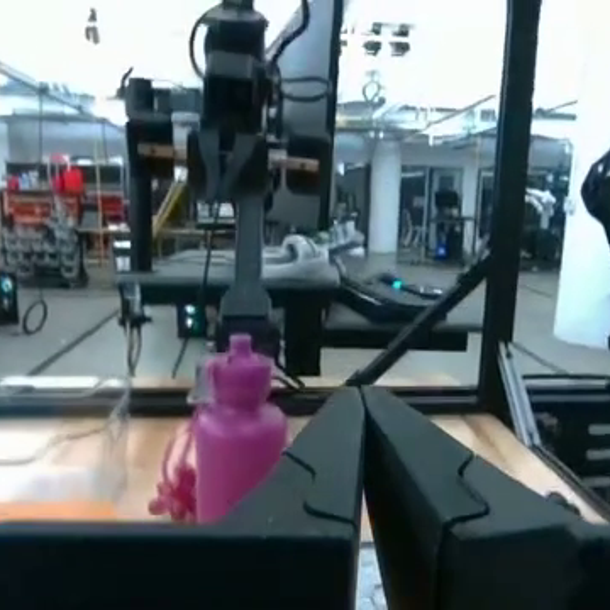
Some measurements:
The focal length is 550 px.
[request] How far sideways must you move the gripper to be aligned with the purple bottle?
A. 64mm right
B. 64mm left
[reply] B
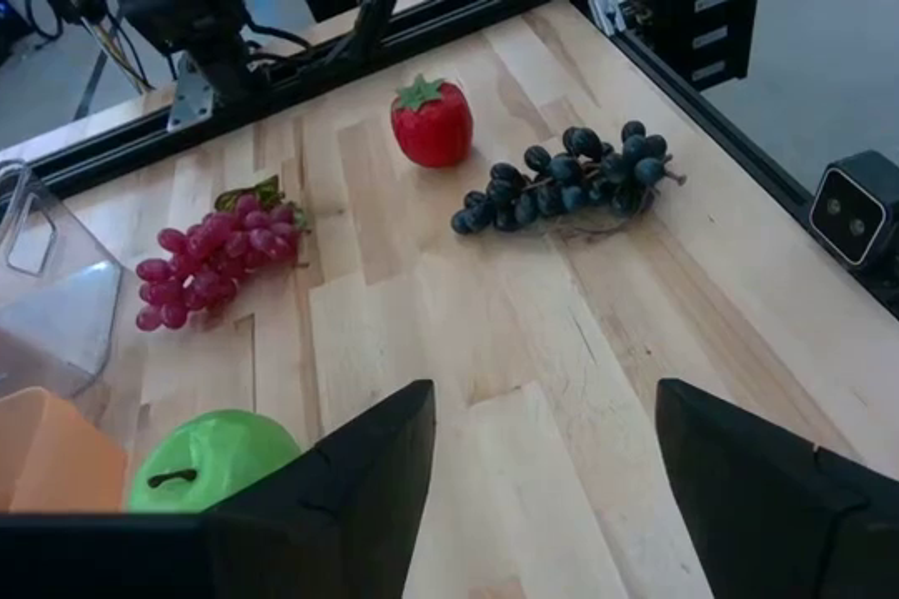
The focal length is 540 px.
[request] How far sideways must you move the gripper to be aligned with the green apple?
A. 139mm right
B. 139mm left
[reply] B
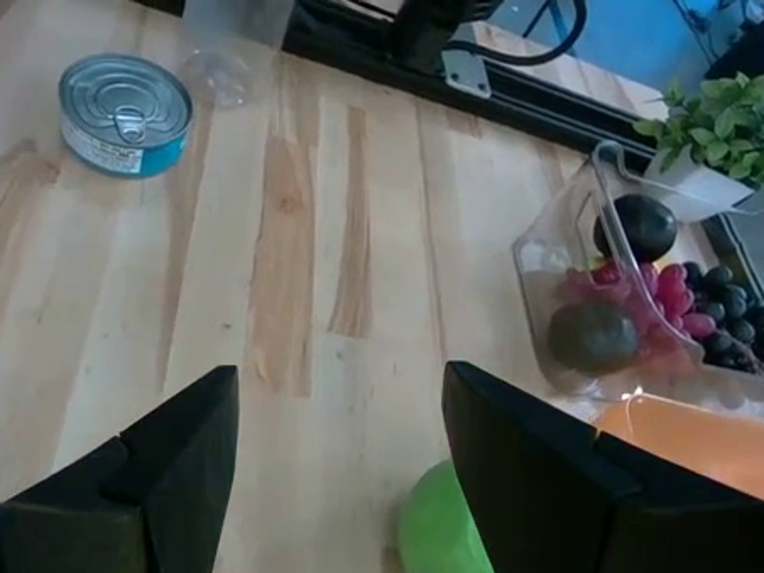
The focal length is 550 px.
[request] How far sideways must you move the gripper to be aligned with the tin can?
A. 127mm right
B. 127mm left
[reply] B
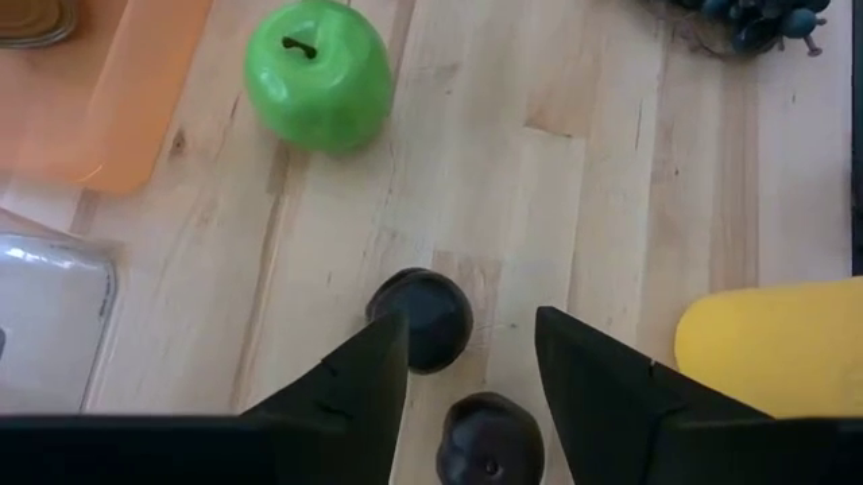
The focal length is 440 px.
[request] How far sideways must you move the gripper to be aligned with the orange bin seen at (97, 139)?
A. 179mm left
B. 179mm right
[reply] A
